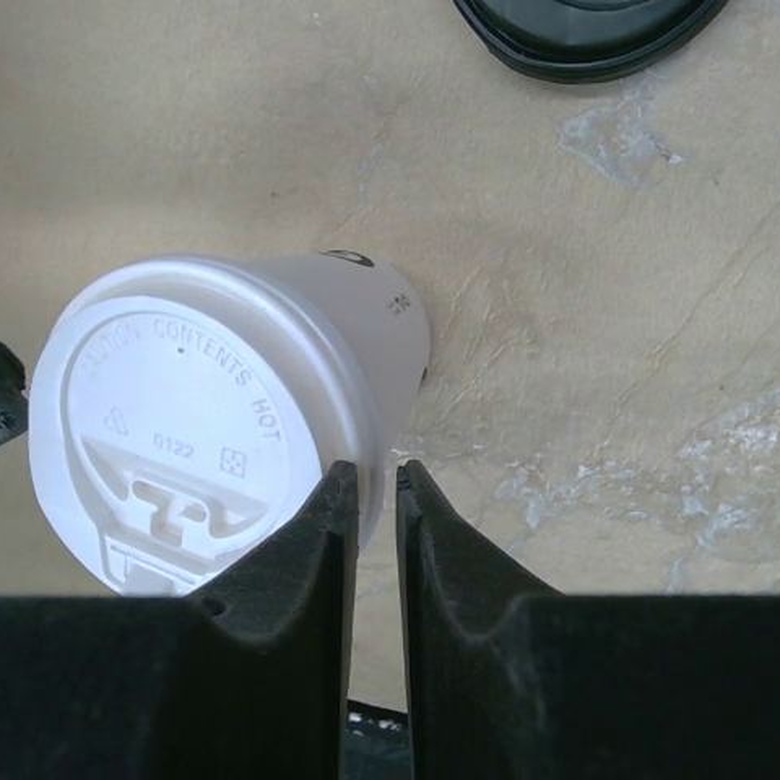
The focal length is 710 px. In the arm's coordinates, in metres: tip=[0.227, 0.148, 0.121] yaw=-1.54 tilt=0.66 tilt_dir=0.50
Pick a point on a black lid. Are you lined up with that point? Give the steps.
Black lid: pixel (574, 41)
Where the gripper would land if lowered straight down: (485, 349)
Offset right in the image ~ 0.026 m
Offset up in the image ~ 0.094 m
Image right, in the arm's axes = (cos(yaw), sin(yaw)) = (cos(-1.54), sin(-1.54)) = (0.031, -1.000)
Image up, in the arm's axes = (-sin(yaw), cos(yaw)) = (1.000, 0.031)
Move = offset right * image right + offset up * image up = 0.026 * (0.031, -1.000) + 0.094 * (1.000, 0.031) = (0.095, -0.023) m
Target = tip + move = (0.227, 0.148) + (0.095, -0.023) = (0.322, 0.125) m
Distance to move = sqrt(0.095**2 + (-0.023)**2) = 0.098 m
Lined up (within 0.02 m)? 0.098 >= 0.02, so no
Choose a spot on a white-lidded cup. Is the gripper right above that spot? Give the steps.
White-lidded cup: pixel (229, 374)
Where the gripper would land if lowered straight down: (485, 349)
Offset right in the image ~ -0.028 m
Offset up in the image ~ 0.022 m (measured parallel to the ground, though from here the point appears below the landing spot)
Image right, in the arm's axes = (cos(yaw), sin(yaw)) = (cos(-1.54), sin(-1.54)) = (0.031, -1.000)
Image up, in the arm's axes = (-sin(yaw), cos(yaw)) = (1.000, 0.031)
Move = offset right * image right + offset up * image up = -0.028 * (0.031, -1.000) + 0.022 * (1.000, 0.031) = (0.021, 0.029) m
Target = tip + move = (0.227, 0.148) + (0.021, 0.029) = (0.248, 0.177) m
Distance to move = sqrt(0.021**2 + 0.029**2) = 0.036 m
Lined up (within 0.02 m)? 0.036 >= 0.02, so no
